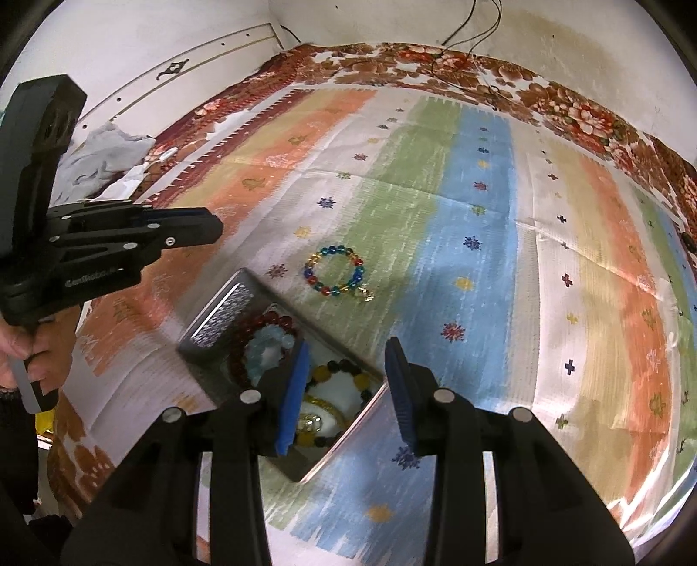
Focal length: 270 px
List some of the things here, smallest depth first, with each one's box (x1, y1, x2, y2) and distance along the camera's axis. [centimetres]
- black and yellow bracelet: [294, 359, 373, 448], 19.8 cm
- metal tray: [178, 269, 386, 483], 20.3 cm
- gold bracelet: [303, 394, 348, 430], 20.8 cm
- colorful beaded bracelet: [303, 245, 373, 300], 27.2 cm

